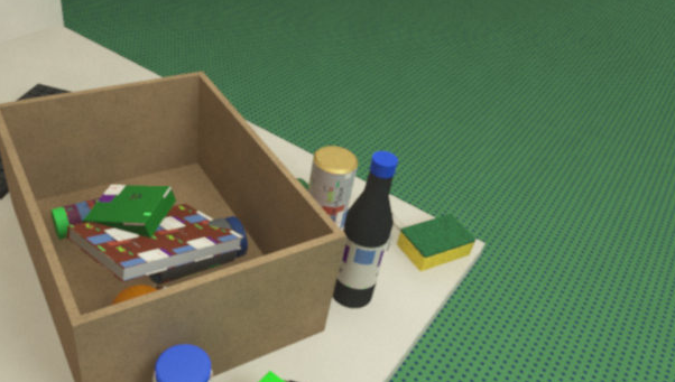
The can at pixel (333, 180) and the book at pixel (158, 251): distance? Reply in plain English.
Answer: From the can at pixel (333, 180) to the book at pixel (158, 251) it is 274 mm.
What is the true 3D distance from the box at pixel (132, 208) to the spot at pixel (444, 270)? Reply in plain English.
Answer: The actual distance between the box at pixel (132, 208) and the spot at pixel (444, 270) is close to 457 mm.
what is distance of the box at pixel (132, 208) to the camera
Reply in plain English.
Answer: The box at pixel (132, 208) appears at a camera distance of 760 mm.
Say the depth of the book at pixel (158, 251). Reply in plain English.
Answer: Along the camera's viewing axis, the book at pixel (158, 251) is 721 mm out.
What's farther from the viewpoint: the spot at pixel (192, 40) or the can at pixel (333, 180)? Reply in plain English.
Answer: Between the spot at pixel (192, 40) and the can at pixel (333, 180), the more distant from the lens is the spot at pixel (192, 40).
